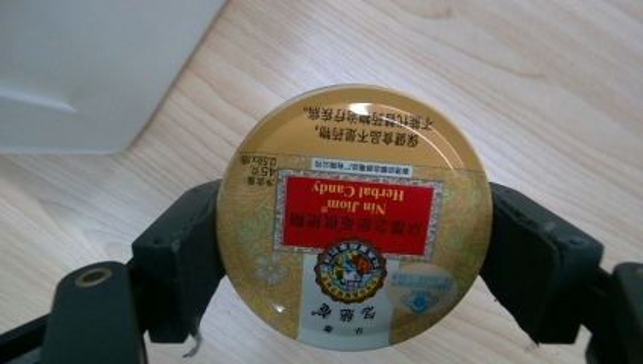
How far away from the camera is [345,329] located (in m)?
0.085

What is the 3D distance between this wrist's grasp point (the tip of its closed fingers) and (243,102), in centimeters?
10.7

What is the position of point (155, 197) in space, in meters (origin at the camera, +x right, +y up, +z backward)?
(-0.096, -0.009, -0.191)

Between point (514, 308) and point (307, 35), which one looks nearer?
point (514, 308)

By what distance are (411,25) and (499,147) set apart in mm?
87

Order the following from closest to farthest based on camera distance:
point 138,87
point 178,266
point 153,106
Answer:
1. point 178,266
2. point 138,87
3. point 153,106

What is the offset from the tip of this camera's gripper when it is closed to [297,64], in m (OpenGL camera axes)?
(-0.022, 0.073, -0.076)

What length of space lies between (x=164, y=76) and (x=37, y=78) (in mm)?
69

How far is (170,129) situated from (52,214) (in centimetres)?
8.6

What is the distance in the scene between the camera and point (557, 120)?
7.49 inches

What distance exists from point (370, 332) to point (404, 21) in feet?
0.554

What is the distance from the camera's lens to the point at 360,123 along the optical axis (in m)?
0.076

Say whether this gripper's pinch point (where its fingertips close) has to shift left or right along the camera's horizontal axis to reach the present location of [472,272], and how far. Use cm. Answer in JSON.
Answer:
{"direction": "right", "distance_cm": 3.0}

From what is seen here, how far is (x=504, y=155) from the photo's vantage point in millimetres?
191

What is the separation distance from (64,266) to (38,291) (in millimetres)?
22

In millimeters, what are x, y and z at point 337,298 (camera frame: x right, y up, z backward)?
(4, -29, -83)

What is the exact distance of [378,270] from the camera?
8.2cm

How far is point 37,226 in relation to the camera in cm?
19.1

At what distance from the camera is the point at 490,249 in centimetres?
8.6

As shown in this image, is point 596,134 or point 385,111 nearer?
point 385,111

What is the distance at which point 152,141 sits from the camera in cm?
18.9

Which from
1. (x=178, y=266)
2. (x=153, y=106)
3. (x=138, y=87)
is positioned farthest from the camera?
(x=153, y=106)

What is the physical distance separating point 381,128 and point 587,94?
0.185 m

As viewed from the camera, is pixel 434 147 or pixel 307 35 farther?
pixel 307 35

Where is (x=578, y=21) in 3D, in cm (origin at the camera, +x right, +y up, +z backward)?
(14.8, 9.2, -18.8)

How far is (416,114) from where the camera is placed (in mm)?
76

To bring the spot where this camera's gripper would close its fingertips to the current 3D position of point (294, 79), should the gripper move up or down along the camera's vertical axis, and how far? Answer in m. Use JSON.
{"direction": "up", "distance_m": 0.065}
